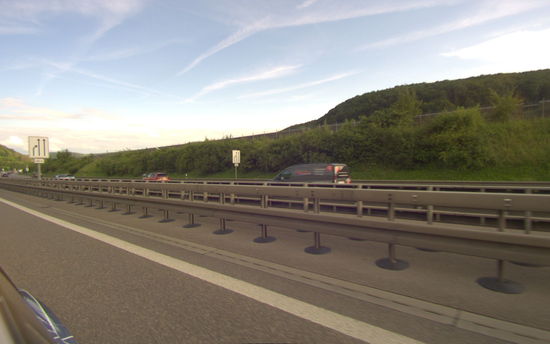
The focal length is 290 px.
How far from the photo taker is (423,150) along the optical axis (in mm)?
25604

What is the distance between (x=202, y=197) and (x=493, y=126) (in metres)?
26.5

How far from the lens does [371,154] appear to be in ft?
96.5

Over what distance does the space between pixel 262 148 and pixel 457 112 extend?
21705 millimetres

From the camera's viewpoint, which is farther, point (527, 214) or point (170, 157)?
point (170, 157)

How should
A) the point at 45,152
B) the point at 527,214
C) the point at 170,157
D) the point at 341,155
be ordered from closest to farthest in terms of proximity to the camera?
the point at 527,214 → the point at 45,152 → the point at 341,155 → the point at 170,157

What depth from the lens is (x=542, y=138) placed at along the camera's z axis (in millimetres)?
23359

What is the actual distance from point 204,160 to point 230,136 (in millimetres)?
7070

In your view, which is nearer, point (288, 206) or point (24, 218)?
point (288, 206)

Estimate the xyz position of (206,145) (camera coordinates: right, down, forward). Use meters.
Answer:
(-10.78, -4.20, 47.80)

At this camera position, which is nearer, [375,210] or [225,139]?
[375,210]

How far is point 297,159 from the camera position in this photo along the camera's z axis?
33.2m

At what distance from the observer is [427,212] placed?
5331 millimetres

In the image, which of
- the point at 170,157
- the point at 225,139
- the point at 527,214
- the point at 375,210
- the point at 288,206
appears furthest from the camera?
the point at 170,157

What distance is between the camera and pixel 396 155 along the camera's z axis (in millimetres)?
27611

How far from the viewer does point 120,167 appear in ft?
215

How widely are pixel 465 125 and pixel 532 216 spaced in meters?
24.5

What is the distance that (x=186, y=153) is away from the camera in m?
50.7

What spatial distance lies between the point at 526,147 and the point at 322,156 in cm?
1718

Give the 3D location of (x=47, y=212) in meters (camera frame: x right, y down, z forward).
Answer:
(-9.22, 1.67, 11.79)

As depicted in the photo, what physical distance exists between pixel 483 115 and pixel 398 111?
7.75 metres

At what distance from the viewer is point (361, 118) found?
33050 millimetres

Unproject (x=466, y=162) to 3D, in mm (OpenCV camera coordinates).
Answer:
(16138, -705, 23515)
